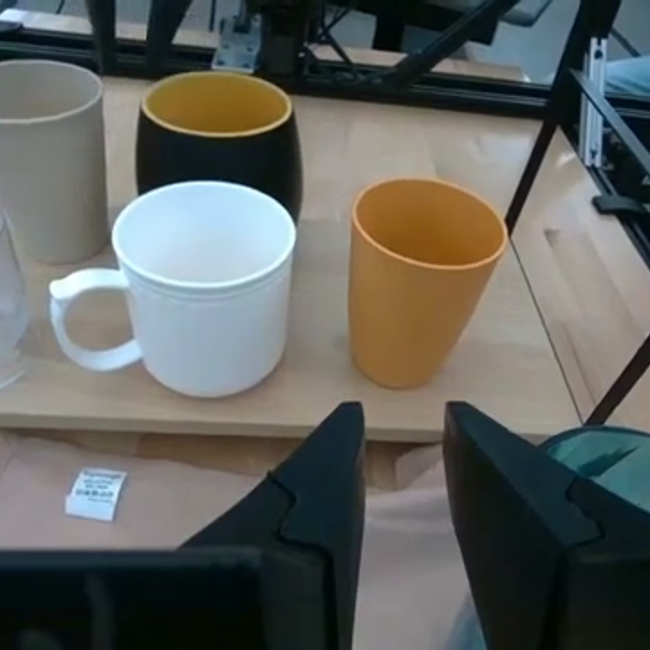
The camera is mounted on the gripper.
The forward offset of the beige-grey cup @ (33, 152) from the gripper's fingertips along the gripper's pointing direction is 24.0 cm.
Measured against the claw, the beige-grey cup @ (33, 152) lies left.
